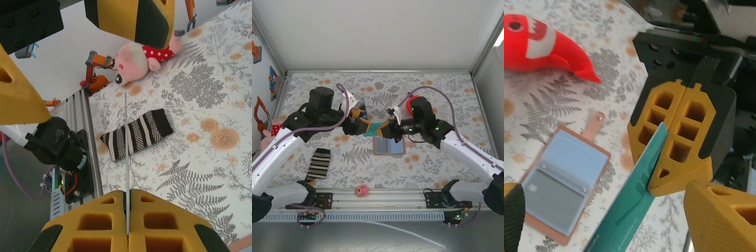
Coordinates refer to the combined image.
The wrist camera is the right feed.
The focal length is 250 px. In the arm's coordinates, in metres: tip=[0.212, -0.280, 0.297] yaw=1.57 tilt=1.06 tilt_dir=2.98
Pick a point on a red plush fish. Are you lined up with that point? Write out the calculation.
Red plush fish: pixel (527, 46)
Spot straight below the gripper: (547, 248)
Offset right in the picture ≈ -0.069 m
Offset up in the picture ≈ 0.283 m
Picture right, in the arm's axes = (cos(yaw), sin(yaw)) = (cos(1.57), sin(1.57)) = (0.001, 1.000)
Picture up, in the arm's axes = (-sin(yaw), cos(yaw)) = (-1.000, 0.001)
Move = offset right × picture right + offset up × picture up = -0.069 × (0.001, 1.000) + 0.283 × (-1.000, 0.001) = (-0.283, -0.069) m
New position = tip + move = (0.212, -0.280) + (-0.283, -0.069) = (-0.071, -0.349) m
Distance to move = √((-0.283)² + (-0.069)²) = 0.291 m
Lined up (within 0.02 m)? 0.291 ≥ 0.02, so no
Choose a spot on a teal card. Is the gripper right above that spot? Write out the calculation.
Teal card: pixel (642, 199)
Spot straight below the gripper: (547, 248)
Offset right in the picture ≈ 0.033 m
Offset up in the picture ≈ 0.009 m
Picture right, in the arm's axes = (cos(yaw), sin(yaw)) = (cos(1.57), sin(1.57)) = (0.001, 1.000)
Picture up, in the arm's axes = (-sin(yaw), cos(yaw)) = (-1.000, 0.001)
Move = offset right × picture right + offset up × picture up = 0.033 × (0.001, 1.000) + 0.009 × (-1.000, 0.001) = (-0.009, 0.033) m
New position = tip + move = (0.212, -0.280) + (-0.009, 0.033) = (0.203, -0.247) m
Distance to move = √((-0.009)² + 0.033²) = 0.034 m
Lined up (within 0.02 m)? 0.034 ≥ 0.02, so no
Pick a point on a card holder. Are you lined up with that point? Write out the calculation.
Card holder: pixel (565, 183)
Spot straight below the gripper: (547, 248)
Offset right in the picture ≈ 0.017 m
Offset up in the picture ≈ 0.086 m
Picture right, in the arm's axes = (cos(yaw), sin(yaw)) = (cos(1.57), sin(1.57)) = (0.001, 1.000)
Picture up, in the arm's axes = (-sin(yaw), cos(yaw)) = (-1.000, 0.001)
Move = offset right × picture right + offset up × picture up = 0.017 × (0.001, 1.000) + 0.086 × (-1.000, 0.001) = (-0.086, 0.017) m
New position = tip + move = (0.212, -0.280) + (-0.086, 0.017) = (0.126, -0.263) m
Distance to move = √((-0.086)² + 0.017²) = 0.088 m
Lined up (within 0.02 m)? 0.088 ≥ 0.02, so no
